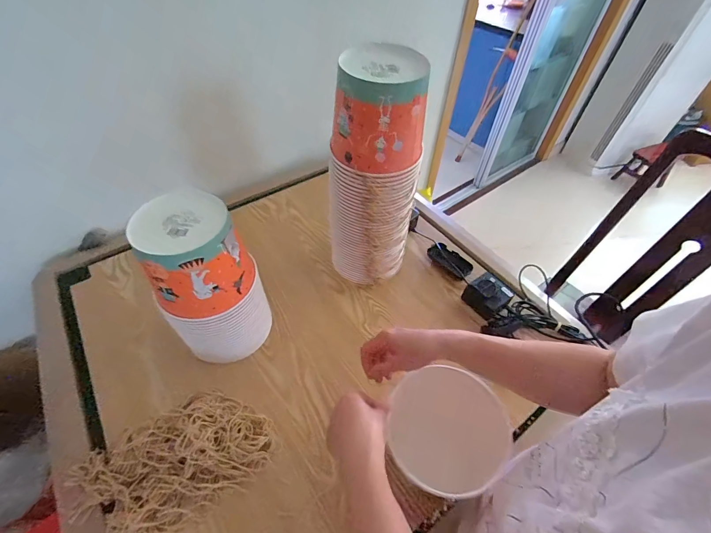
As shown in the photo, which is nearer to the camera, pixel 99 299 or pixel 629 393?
pixel 629 393

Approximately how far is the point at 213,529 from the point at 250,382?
209 millimetres

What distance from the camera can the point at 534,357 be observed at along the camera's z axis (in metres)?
0.42

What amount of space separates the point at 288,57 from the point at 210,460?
665 mm

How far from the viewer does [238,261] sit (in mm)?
506

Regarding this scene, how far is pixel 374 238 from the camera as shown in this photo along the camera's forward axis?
0.63 meters

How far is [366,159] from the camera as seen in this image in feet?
1.68

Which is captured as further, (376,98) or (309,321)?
(309,321)

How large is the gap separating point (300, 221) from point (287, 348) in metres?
0.34

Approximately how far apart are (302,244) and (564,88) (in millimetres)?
2395

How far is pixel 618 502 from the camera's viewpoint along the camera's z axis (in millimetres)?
228

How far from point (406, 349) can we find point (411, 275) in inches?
12.70

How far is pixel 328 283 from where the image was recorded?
2.440 feet

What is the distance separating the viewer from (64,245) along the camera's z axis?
0.83 metres

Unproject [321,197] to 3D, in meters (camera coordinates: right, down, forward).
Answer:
(-0.085, -0.172, 0.832)

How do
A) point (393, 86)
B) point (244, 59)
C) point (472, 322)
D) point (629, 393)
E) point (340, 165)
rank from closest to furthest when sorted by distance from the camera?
point (629, 393) < point (393, 86) < point (340, 165) < point (244, 59) < point (472, 322)

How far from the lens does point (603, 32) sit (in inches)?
82.27

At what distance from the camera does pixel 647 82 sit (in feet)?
6.68

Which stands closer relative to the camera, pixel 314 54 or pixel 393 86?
pixel 393 86

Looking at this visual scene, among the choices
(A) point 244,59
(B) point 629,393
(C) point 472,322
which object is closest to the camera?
(B) point 629,393

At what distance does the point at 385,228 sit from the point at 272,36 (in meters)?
0.37

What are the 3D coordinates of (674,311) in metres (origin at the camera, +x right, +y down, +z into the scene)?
(0.338, 0.048, 0.354)

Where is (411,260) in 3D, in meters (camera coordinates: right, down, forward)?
(0.132, -0.014, 0.777)
